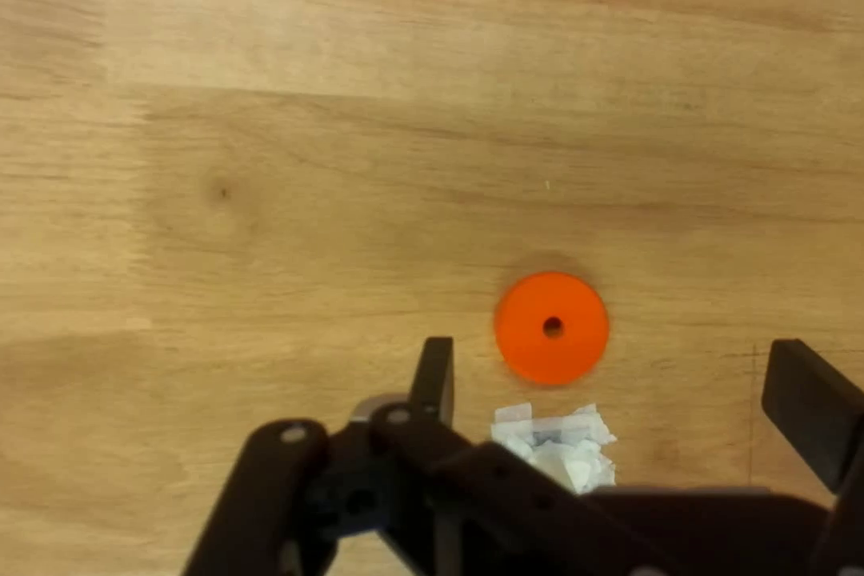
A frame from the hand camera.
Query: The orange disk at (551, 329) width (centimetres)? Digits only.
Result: 3.6
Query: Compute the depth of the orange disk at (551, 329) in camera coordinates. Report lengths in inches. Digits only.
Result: 7.6
